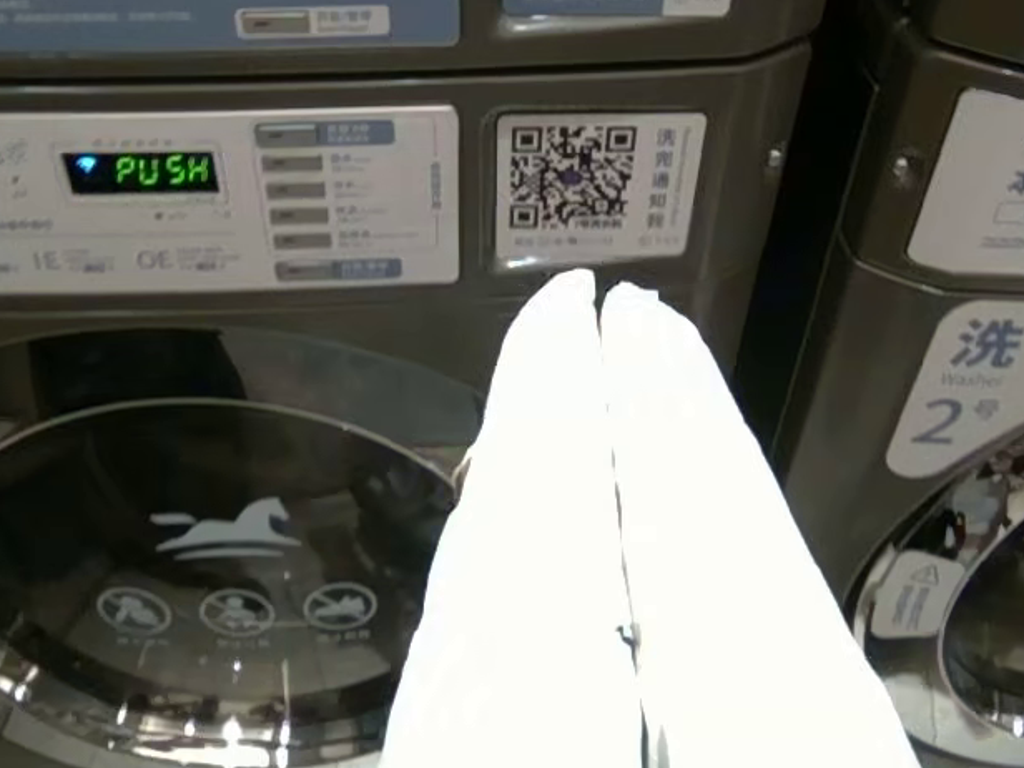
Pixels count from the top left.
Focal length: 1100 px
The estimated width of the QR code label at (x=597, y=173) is 0.100 m.
